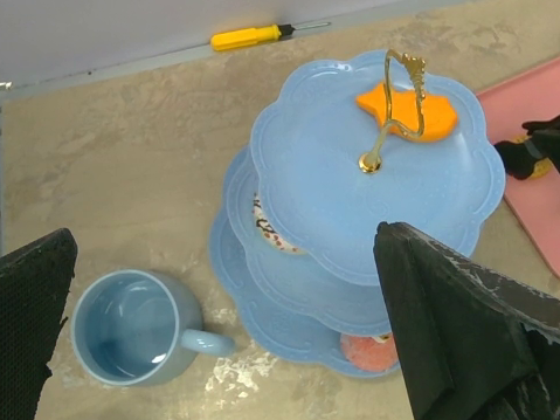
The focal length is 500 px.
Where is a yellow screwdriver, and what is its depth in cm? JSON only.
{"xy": [249, 36], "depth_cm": 60.4}
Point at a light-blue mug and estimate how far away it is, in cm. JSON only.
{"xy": [139, 337], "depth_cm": 46.8}
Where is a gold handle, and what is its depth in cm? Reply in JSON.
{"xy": [370, 162], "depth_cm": 31.7}
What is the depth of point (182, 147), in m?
0.555
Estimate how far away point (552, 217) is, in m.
0.499
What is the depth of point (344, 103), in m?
0.334
